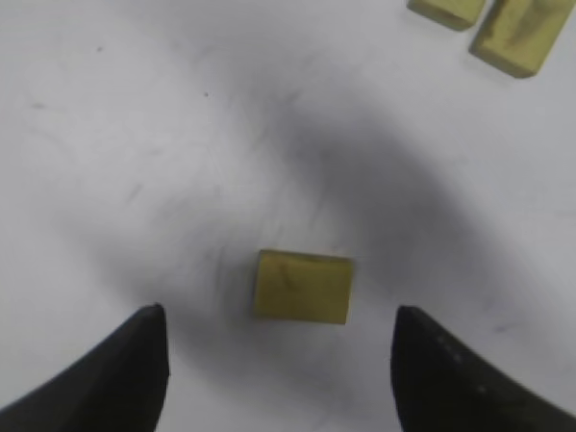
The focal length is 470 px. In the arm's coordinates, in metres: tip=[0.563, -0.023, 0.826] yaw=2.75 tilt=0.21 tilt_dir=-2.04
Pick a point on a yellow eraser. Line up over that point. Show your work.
Yellow eraser: pixel (299, 286)
Going straight down, the gripper lands at: (275, 296)
Gap right in the picture ≈ 0.008 m
Gap up in the picture ≈ 0.004 m
Picture right, in the arm's axes = (cos(yaw), sin(yaw)) = (cos(2.75), sin(2.75)) = (-0.924, 0.382)
Picture up, in the arm's axes = (-sin(yaw), cos(yaw)) = (-0.382, -0.924)
Move = gap right × picture right + gap up × picture up = 0.008 × (-0.924, 0.382) + 0.004 × (-0.382, -0.924) = (-0.009, -0.001) m
Goal = tip + move = (0.563, -0.023) + (-0.009, -0.001) = (0.554, -0.024) m
Length of the move = √((-0.009)² + (-0.001)²) = 0.009 m
Already lined up (within 0.02 m)? 0.009 < 0.02, so yes
